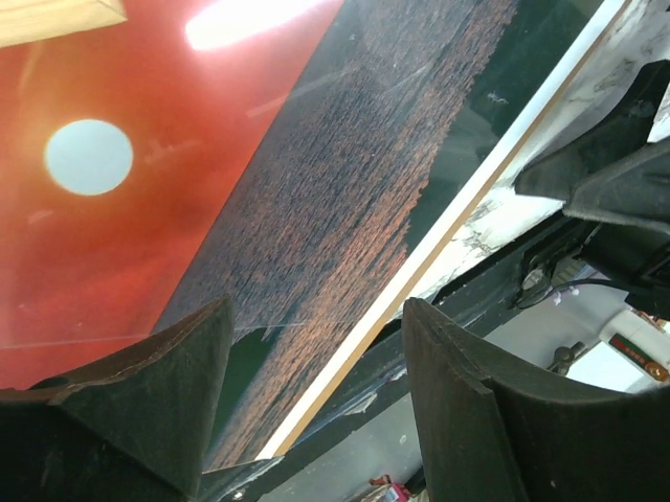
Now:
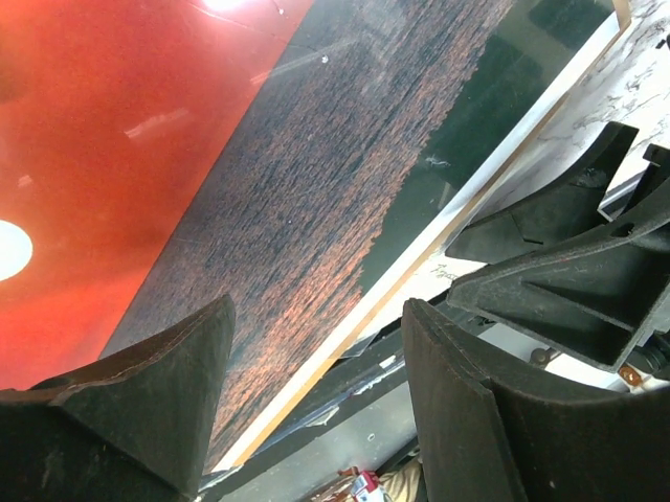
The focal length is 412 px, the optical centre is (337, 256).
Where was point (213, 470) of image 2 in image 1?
[256, 457]
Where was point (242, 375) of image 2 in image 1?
[293, 340]
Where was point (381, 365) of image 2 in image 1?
hidden
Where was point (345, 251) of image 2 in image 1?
[396, 201]
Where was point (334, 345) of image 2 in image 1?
[378, 313]
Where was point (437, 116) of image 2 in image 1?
[480, 60]
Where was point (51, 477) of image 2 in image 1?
on the gripper
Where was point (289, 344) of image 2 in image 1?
[338, 306]
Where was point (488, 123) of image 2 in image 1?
[523, 73]
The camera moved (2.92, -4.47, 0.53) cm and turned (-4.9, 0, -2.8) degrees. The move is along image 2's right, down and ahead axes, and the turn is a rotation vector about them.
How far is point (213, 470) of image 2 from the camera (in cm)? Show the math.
Same point in image 1: (256, 457)
Lens distortion: small
Without the rotation = (256, 457) rotated by (4.9, 0, 2.8) degrees = (250, 411)
Parallax in y = 411 − 470 = -59 px
Pixels from centre = 411 − 256 = 155 px
Depth = (focal length × move down − pixels from centre × move ahead) ÷ parallax = (412 × (-4.47) − 155 × 0.53) ÷ (-59) = (-1841.64 − 82.15) ÷ (-59) = -1923.79 ÷ (-59) = 32.6 cm
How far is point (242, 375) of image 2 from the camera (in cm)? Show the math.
Same point in image 1: (293, 340)
Lens distortion: small
Without the rotation = (293, 340) rotated by (4.9, 0, 2.8) degrees = (290, 302)
Parallax in y = 302 − 375 = -73 px
Pixels from centre = 302 − 256 = 46 px
Depth = (focal length × move down − pixels from centre × move ahead) ÷ parallax = (412 × (-4.47) − 46 × 0.53) ÷ (-73) = (-1841.64 − 24.38) ÷ (-73) = -1866.02 ÷ (-73) = 25.6 cm
